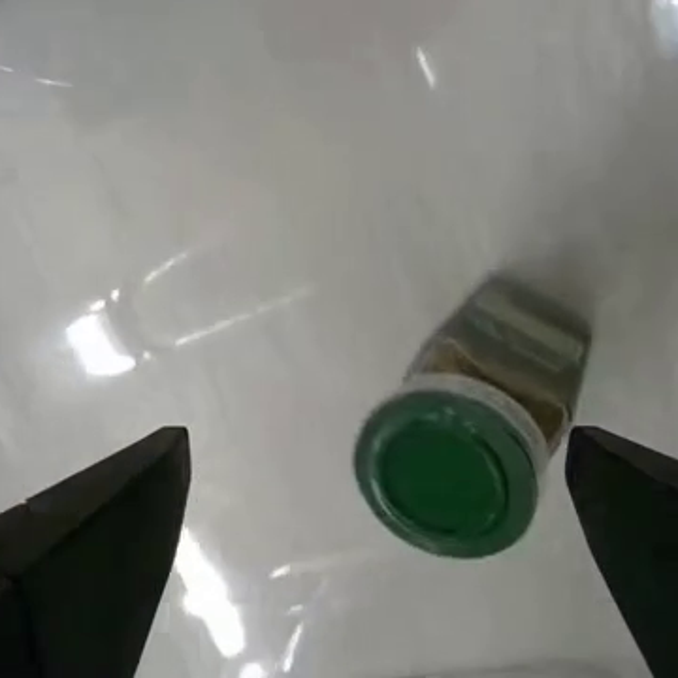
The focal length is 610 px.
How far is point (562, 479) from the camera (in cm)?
23.4
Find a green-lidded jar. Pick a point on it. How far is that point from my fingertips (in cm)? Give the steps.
Where the fingertips would meet: pixel (381, 451), depth: about 11.0 cm
Green-lidded jar: pixel (460, 439), depth: about 13.4 cm
Forward = object depth - fingertip depth = 13.4 - 11.0 = 2.4 cm
Right of the fingertips: about 2.0 cm
Down from the fingertips: about 0.2 cm
Distance = sqrt(forward^2 + right^2 + down^2) = sqrt(2.4^2 + 2.0^2 + 0.2^2) = 3.1 cm
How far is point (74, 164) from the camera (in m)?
0.30
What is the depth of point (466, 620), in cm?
27.6
